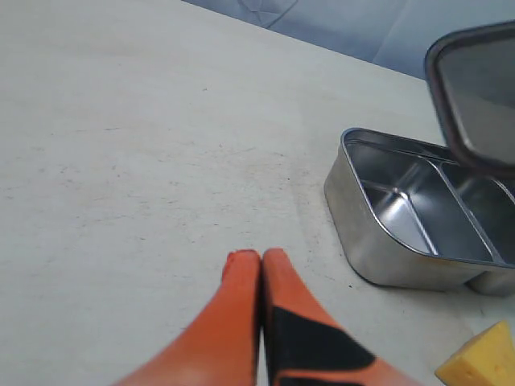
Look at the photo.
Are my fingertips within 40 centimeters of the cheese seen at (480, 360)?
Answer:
Yes
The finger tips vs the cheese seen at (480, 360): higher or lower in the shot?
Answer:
Higher
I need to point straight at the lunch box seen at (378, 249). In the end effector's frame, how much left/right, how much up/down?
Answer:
Right: 8.8 centimeters and down: 8.3 centimeters
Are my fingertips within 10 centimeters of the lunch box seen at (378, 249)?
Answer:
No
